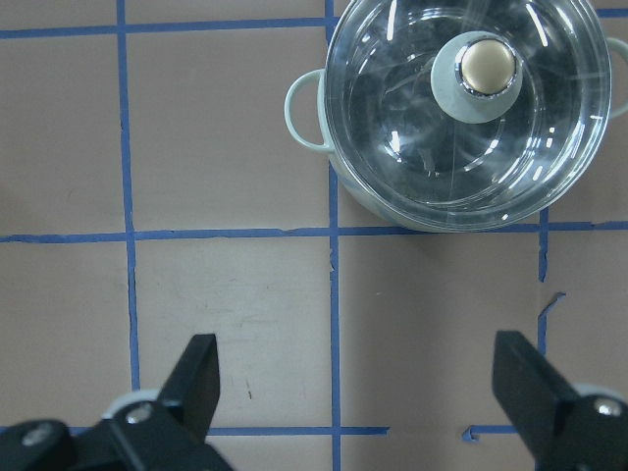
**Camera distance of the spot at [417, 162]? Measure in cm. Answer in a sentence.**
From the lens, the spot at [417, 162] is about 43.3 centimeters away.

**From the spot at [402, 112], how far is the spot at [221, 287]? Measure in cm. Answer in a sentence.**
The actual distance between the spot at [402, 112] and the spot at [221, 287] is close to 28.7 centimeters.

**Depth reading at the spot at [221, 287]? Measure in cm. Answer in a sentence.**
From the lens, the spot at [221, 287] is about 54.2 centimeters away.

**distance from the spot at [417, 162] to the spot at [592, 306]? Measure in cm. Answer in a sentence.**
Going straight from the spot at [417, 162] to the spot at [592, 306] covers 28.7 centimeters.

**Quick sanity check: the spot at [402, 112] more than 100 centimeters out from the camera?**
no

**How far is the spot at [493, 233] from me, looking through this camera? Measure in cm. Answer in a sentence.**
In camera coordinates, the spot at [493, 233] has a depth of 52.8 centimeters.

**Judge whether the spot at [592, 306] lies more than 38 centimeters away from the camera.**
yes

**At what distance from the camera does the spot at [307, 307] appear? Measure in cm. Answer in a sentence.**
The distance between the lens and the spot at [307, 307] is 54.0 centimeters.

